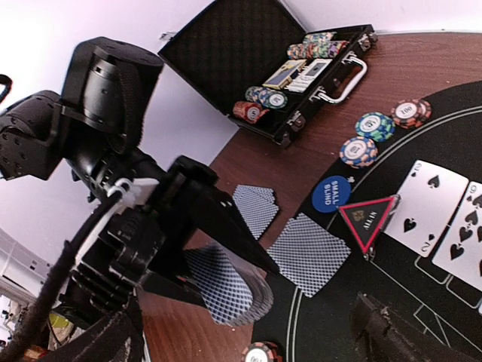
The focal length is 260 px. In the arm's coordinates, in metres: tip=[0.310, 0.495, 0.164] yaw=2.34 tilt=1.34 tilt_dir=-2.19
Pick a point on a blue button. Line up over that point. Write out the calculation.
Blue button: at (332, 192)
Spot straight below the gripper: (361, 346)
Offset right in the picture ≈ 0.016 m, ignoring height (the point only appears left of the landing spot because of the viewpoint)
Offset up in the picture ≈ 0.166 m
Picture right, in the arm's axes = (cos(yaw), sin(yaw)) = (cos(2.34), sin(2.34)) = (-0.696, 0.718)
Picture up, in the arm's axes = (-sin(yaw), cos(yaw)) = (-0.718, -0.696)
Move = offset right × picture right + offset up × picture up = 0.016 × (-0.696, 0.718) + 0.166 × (-0.718, -0.696) = (-0.130, -0.104) m
New position = tip + move = (0.310, 0.495) + (-0.130, -0.104) = (0.180, 0.391) m
Length of the move = √((-0.130)² + (-0.104)²) = 0.166 m
Lined up already (within 0.02 m)? 0.166 ≥ 0.02, so no
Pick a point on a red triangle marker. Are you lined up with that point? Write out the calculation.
Red triangle marker: at (365, 218)
Spot straight below the gripper: (361, 346)
Offset right in the picture ≈ 0.039 m
Offset up in the picture ≈ 0.110 m
Picture right, in the arm's axes = (cos(yaw), sin(yaw)) = (cos(2.34), sin(2.34)) = (-0.696, 0.718)
Picture up, in the arm's axes = (-sin(yaw), cos(yaw)) = (-0.718, -0.696)
Move = offset right × picture right + offset up × picture up = 0.039 × (-0.696, 0.718) + 0.110 × (-0.718, -0.696) = (-0.106, -0.049) m
New position = tip + move = (0.310, 0.495) + (-0.106, -0.049) = (0.204, 0.446) m
Length of the move = √((-0.106)² + (-0.049)²) = 0.117 m
Lined up (within 0.02 m)? 0.117 ≥ 0.02, so no
